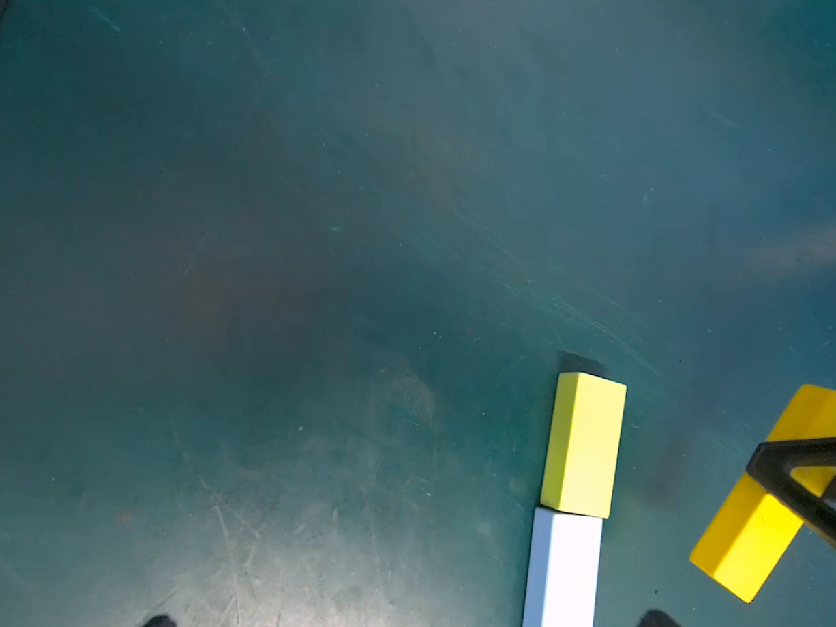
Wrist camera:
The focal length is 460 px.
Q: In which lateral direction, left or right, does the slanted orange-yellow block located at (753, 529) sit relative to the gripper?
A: Right.
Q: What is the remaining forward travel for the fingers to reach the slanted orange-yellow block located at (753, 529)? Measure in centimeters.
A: Roughly 7.3 cm ahead of the tips.
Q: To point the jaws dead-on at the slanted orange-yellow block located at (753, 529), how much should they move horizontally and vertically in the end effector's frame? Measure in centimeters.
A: You'd move 14.0 cm to the right and 5.5 cm down.
